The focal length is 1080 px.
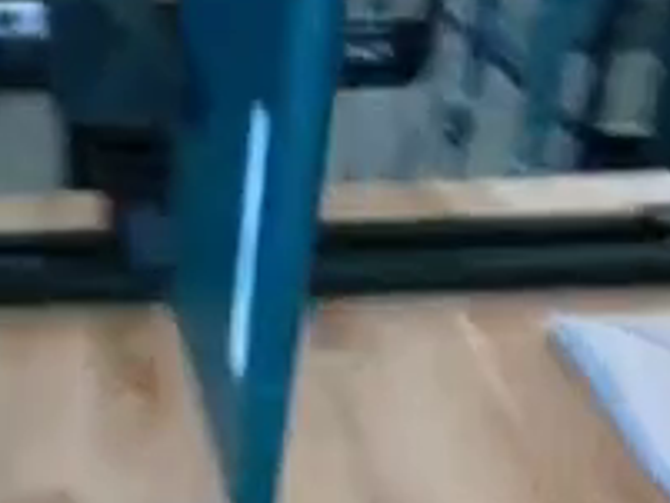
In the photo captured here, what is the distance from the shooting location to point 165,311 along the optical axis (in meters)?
0.698

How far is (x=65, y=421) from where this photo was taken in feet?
1.863

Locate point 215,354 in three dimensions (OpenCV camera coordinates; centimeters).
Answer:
(-3.0, 2.6, 27.1)

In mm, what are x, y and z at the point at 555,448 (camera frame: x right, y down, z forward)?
(110, 102, 584)

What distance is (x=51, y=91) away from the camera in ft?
1.081

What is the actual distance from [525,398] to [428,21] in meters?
0.306

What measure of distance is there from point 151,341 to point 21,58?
1.120 feet

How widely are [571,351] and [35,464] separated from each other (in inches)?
12.75

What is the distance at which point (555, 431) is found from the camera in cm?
59.8

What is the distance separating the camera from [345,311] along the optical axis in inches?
28.10

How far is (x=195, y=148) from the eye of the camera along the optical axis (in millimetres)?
294

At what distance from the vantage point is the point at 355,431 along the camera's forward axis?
0.581 metres

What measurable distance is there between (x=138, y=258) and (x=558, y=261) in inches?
10.98

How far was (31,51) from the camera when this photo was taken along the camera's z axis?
337 mm

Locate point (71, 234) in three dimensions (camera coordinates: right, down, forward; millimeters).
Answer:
(-182, -13, 738)

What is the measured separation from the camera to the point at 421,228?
80.2 cm
